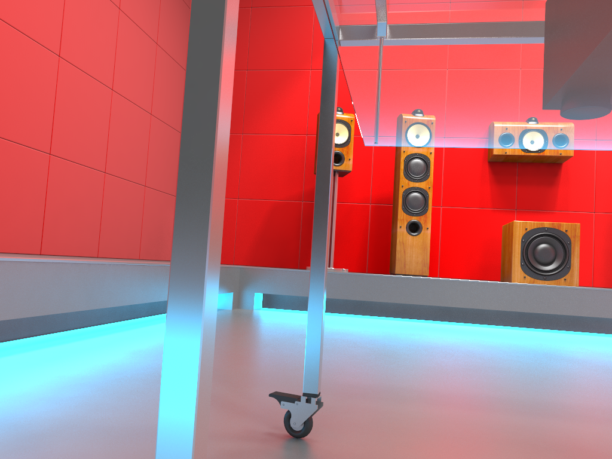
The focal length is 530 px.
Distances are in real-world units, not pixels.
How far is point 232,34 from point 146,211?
346 centimetres

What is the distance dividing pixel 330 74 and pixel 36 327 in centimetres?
135

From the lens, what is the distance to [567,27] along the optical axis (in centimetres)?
42

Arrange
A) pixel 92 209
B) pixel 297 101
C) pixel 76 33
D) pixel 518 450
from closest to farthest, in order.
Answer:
pixel 518 450 → pixel 76 33 → pixel 92 209 → pixel 297 101

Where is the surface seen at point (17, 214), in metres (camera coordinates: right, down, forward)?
(-1.32, -0.07, 2.43)

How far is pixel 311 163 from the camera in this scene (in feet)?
12.9

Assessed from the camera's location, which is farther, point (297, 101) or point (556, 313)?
point (297, 101)

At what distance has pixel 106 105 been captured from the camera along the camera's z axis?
310cm

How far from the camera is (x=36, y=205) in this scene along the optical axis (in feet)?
8.36

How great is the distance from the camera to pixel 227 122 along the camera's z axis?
0.35 m

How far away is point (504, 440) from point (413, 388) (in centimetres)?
37

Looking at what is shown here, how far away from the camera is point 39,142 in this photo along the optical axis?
2.55m

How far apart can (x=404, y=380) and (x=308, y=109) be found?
293 centimetres

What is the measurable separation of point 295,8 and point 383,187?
60.8 inches

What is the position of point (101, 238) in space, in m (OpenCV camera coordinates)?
(-1.20, 0.05, 3.12)

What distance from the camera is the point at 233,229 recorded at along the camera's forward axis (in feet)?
13.1

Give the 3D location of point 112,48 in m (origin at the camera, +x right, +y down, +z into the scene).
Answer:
(-1.15, -1.07, 3.13)

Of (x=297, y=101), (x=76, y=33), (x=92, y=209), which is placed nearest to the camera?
(x=76, y=33)

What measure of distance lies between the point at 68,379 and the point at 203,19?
1.02m

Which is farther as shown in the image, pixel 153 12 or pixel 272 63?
pixel 272 63

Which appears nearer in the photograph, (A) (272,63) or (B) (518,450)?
(B) (518,450)

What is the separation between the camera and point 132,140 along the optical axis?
3422 mm

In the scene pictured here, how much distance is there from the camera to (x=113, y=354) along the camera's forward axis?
1.46 m
